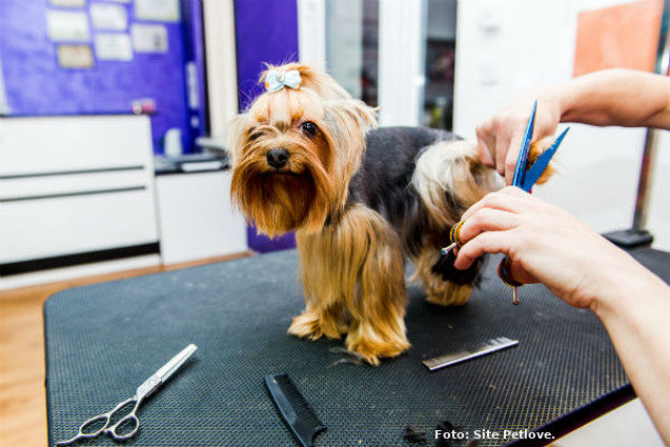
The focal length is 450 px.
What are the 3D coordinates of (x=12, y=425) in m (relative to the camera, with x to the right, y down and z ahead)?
(-1.30, 0.81, 1.83)

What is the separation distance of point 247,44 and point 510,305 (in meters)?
3.05

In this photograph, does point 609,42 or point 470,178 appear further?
point 609,42

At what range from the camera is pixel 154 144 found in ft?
15.7

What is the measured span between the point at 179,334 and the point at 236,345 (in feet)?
0.52

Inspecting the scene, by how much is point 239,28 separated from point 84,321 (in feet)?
10.1

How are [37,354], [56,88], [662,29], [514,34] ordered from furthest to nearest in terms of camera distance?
[56,88], [37,354], [514,34], [662,29]

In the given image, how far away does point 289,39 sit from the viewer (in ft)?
9.68

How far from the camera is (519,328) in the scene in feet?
3.51

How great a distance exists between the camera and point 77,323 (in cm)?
114

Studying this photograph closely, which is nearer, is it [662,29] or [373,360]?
[373,360]

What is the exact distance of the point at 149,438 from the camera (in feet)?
2.33

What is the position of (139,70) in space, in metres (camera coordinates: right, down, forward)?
(-1.95, -1.52, 4.52)

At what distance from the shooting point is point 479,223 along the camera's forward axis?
1.86ft

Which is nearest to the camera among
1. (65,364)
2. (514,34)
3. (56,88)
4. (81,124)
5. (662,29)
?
(65,364)

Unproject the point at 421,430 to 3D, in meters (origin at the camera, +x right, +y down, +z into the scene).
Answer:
(0.14, 0.33, 0.72)

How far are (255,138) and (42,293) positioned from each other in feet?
9.46

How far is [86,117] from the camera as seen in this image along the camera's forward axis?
3.14m

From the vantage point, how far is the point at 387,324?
40.2 inches

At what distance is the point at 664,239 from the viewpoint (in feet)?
4.97

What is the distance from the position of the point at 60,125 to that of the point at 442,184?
2979 millimetres

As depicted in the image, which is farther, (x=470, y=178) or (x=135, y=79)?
(x=135, y=79)

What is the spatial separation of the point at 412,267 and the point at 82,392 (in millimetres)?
1024
